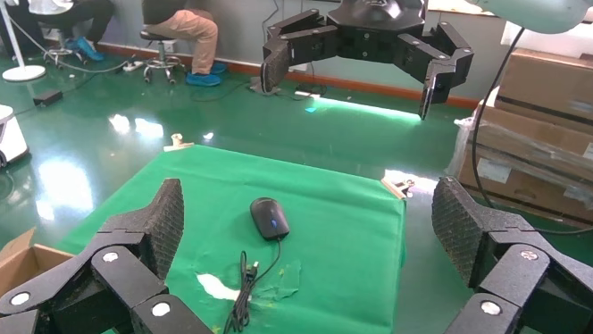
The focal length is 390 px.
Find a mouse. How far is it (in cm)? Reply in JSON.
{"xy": [269, 218], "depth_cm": 72.7}
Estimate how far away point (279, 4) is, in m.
3.228
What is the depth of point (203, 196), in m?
0.823
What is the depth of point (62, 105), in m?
3.037
